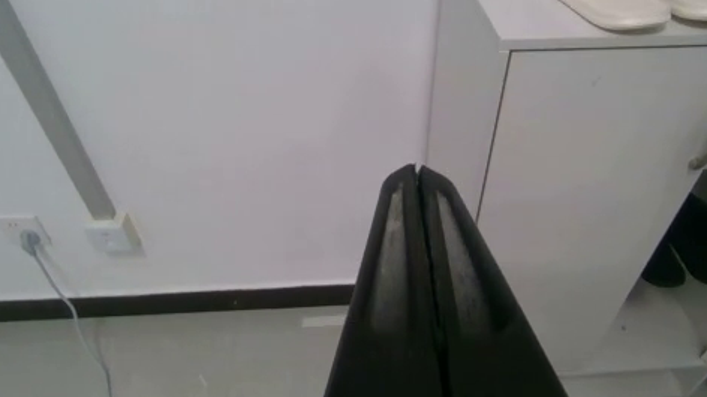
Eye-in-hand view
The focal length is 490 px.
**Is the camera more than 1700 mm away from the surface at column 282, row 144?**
no

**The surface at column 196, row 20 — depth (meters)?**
Approximately 0.585 m.

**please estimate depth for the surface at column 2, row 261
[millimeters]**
830 mm or so.

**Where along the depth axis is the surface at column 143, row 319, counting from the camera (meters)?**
The depth is 0.933 m.

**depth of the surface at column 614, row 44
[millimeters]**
Roughly 361 mm from the viewpoint.

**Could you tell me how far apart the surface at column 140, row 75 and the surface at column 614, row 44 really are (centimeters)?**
Looks like 53.7 cm.

